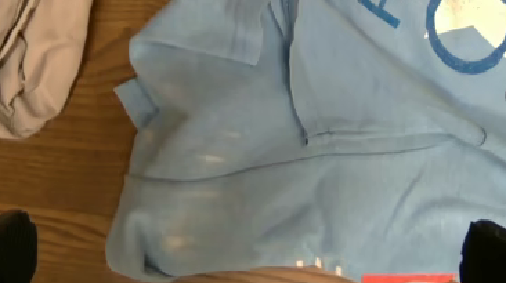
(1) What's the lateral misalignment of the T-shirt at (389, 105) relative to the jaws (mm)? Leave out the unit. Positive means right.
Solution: 86
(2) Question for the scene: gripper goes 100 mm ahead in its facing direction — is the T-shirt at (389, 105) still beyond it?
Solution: yes
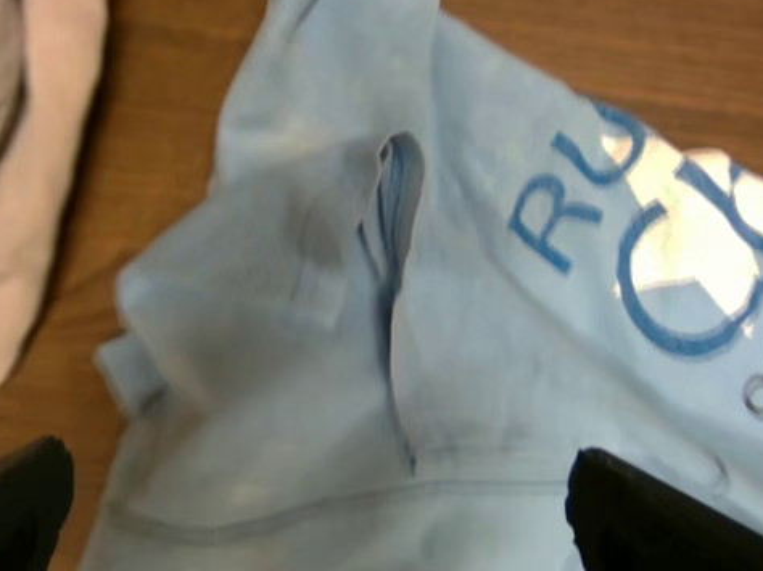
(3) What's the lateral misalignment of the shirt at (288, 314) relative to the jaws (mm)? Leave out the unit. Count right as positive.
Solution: -12
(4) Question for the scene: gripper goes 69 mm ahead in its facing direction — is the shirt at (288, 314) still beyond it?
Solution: yes
